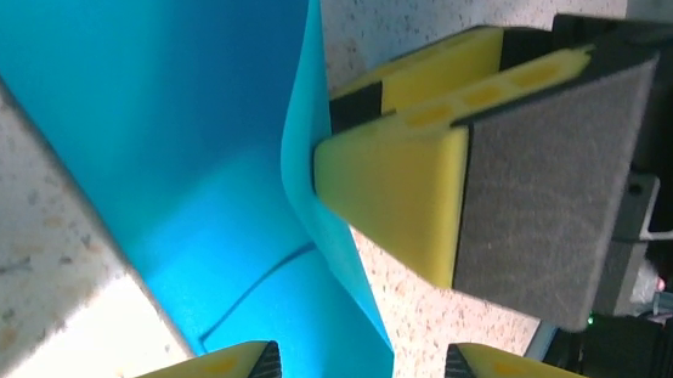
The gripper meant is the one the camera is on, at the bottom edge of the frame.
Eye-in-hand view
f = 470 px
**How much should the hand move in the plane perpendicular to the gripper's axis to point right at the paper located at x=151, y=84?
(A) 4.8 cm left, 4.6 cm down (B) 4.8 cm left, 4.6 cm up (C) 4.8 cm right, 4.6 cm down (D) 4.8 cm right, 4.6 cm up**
(B) 4.8 cm left, 4.6 cm up

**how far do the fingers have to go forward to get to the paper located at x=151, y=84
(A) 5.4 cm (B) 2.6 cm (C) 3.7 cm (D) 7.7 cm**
(C) 3.7 cm

